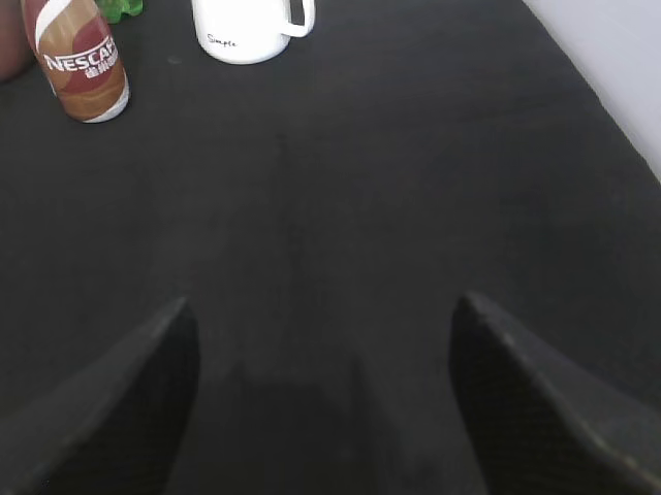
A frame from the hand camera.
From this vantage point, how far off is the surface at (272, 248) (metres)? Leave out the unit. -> 0.304
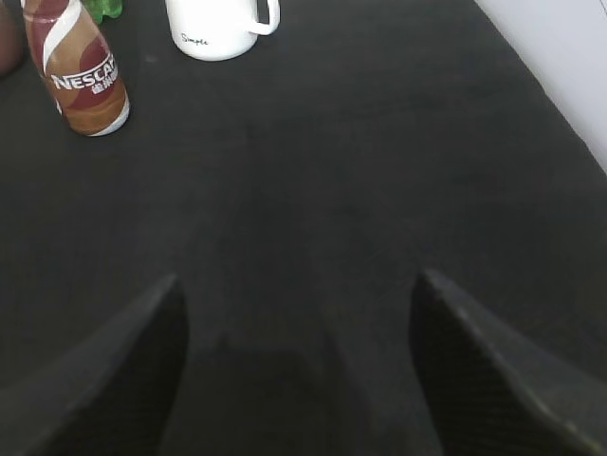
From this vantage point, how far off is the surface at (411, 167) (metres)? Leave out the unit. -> 0.352
